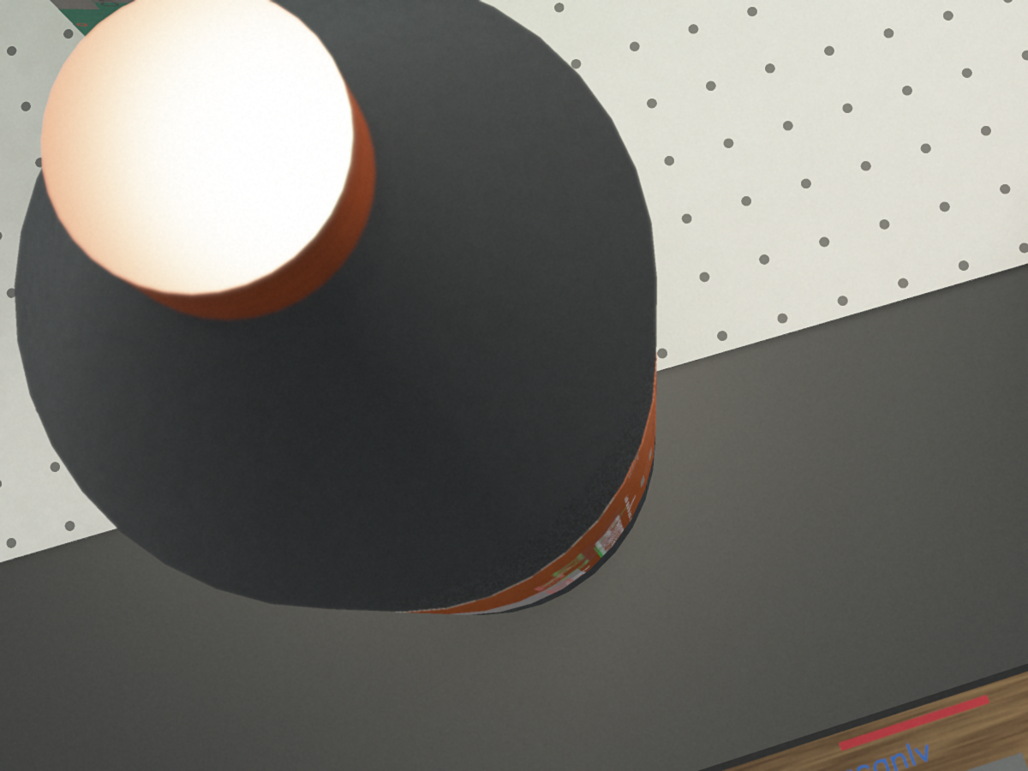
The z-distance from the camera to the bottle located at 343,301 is 20.5 centimetres.
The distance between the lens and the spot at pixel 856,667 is 47.9 centimetres.
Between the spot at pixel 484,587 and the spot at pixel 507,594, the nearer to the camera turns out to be the spot at pixel 484,587.
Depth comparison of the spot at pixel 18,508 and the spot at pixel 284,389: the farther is the spot at pixel 18,508.
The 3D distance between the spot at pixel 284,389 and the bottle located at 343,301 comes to 1.5 centimetres.
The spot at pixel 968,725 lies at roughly 130.8 centimetres from the camera.
